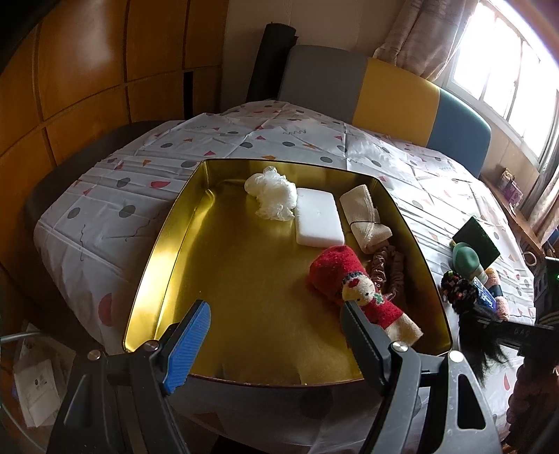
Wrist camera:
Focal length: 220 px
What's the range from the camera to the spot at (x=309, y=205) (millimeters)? 273 millimeters
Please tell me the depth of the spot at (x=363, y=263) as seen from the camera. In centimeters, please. 24.2 centimeters
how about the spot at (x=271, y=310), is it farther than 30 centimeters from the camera no
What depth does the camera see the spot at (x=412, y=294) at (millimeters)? 202 millimeters
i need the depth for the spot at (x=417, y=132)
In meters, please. 0.724 meters
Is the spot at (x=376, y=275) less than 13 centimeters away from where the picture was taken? no
